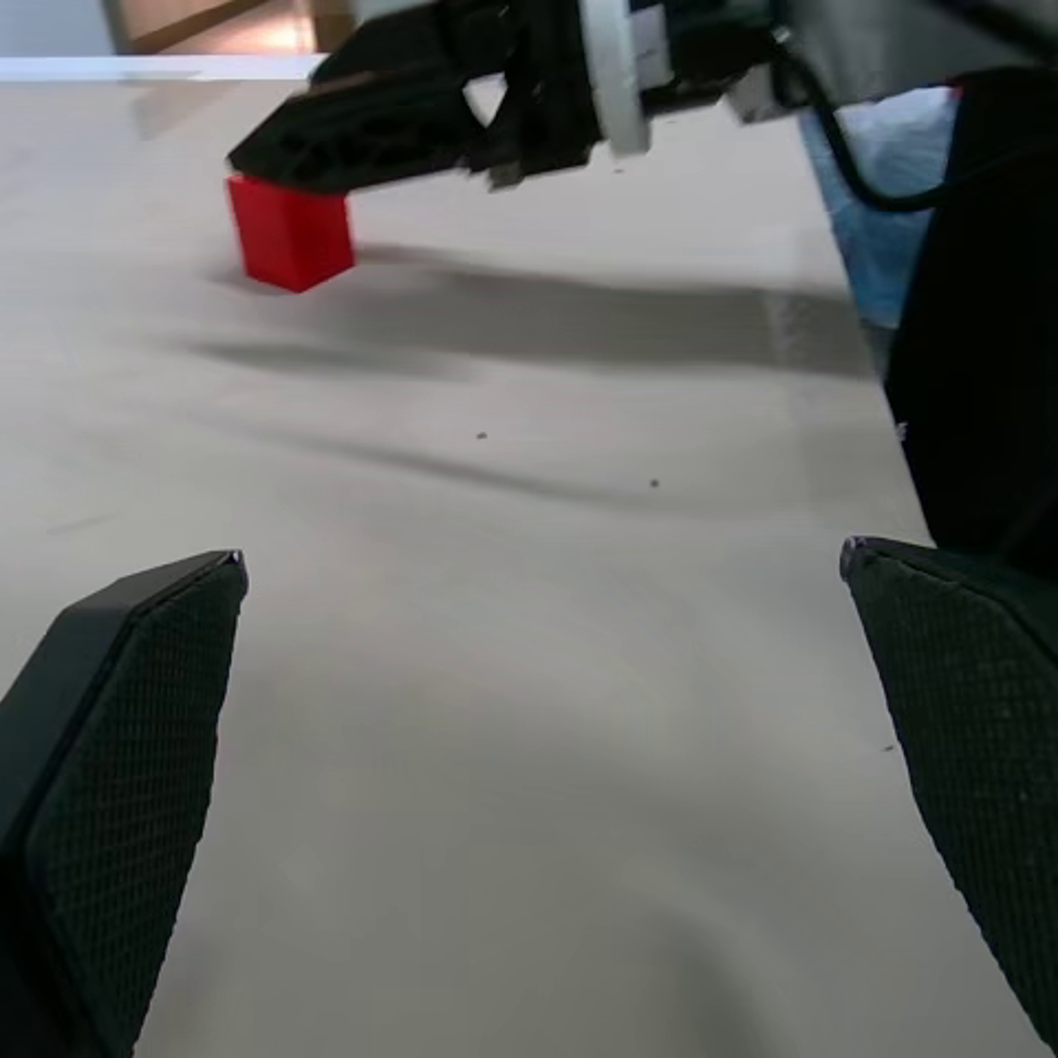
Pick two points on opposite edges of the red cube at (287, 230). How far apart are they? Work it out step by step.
Physical span ≈ 4.0 cm
Edge pixels: (238, 237), (349, 222)
Span in pixels = √((349 - 238)² + (237 - 222)²) = 112 px
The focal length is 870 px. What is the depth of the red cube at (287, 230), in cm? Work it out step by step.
Distance = focal length · physical span / span in pixels = 870 · 4.0 / 112 = 31.1 cm
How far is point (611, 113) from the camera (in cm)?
22.5
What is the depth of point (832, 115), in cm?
22.8
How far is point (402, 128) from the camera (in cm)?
24.2
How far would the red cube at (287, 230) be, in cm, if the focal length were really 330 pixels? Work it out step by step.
Distance = focal length · physical span / span in pixels = 330 · 4.0 / 112 = 11.8 cm
